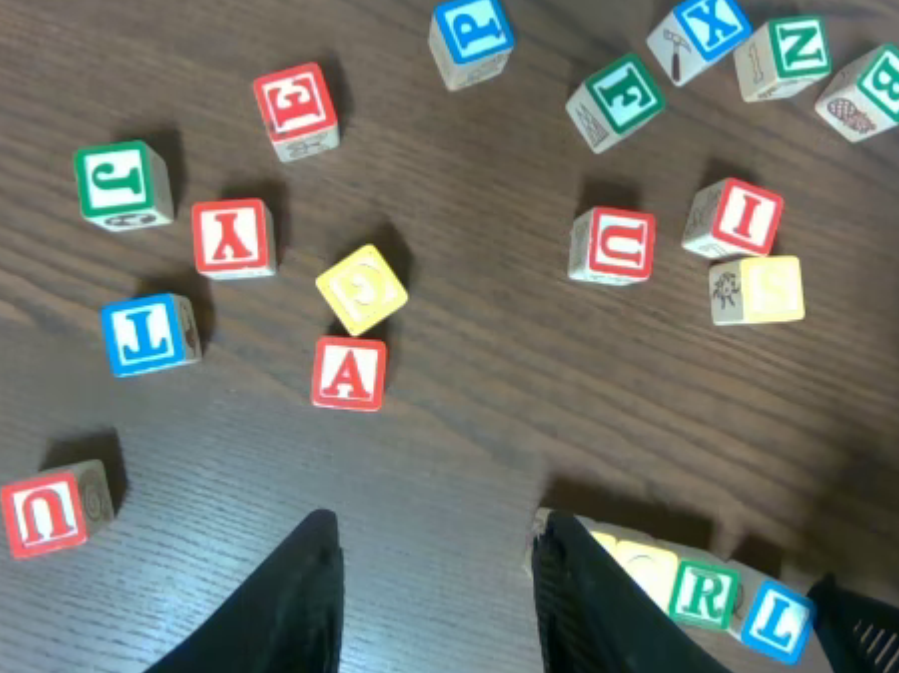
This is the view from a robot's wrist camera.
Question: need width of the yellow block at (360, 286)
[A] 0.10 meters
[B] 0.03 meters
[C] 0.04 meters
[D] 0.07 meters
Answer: [B]

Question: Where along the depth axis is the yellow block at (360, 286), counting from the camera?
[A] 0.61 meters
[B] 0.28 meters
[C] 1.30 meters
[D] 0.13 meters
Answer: [B]

